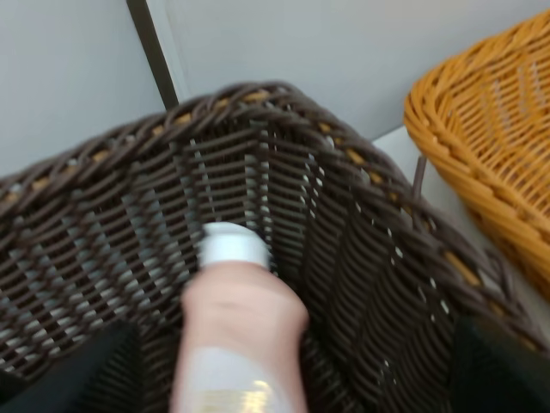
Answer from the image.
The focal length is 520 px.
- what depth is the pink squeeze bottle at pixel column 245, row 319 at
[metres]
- I'd estimate 0.221 m.
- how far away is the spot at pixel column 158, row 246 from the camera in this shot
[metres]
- Estimated at 0.249 m.
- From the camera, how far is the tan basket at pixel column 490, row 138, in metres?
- Close to 0.289 m.
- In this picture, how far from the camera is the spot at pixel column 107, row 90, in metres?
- Roughly 0.271 m from the viewpoint.
